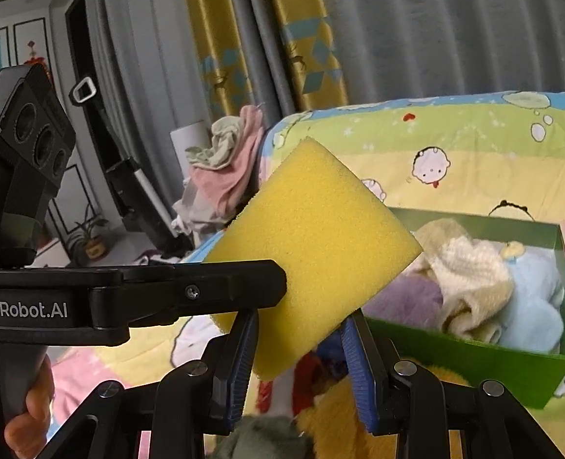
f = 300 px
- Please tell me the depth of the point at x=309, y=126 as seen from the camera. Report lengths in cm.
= 66.4
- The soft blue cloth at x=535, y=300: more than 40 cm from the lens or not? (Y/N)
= N
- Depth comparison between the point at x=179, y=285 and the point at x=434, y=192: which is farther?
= point at x=434, y=192
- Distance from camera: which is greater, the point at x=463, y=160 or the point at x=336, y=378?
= point at x=463, y=160
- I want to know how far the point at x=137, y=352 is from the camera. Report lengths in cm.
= 35.7
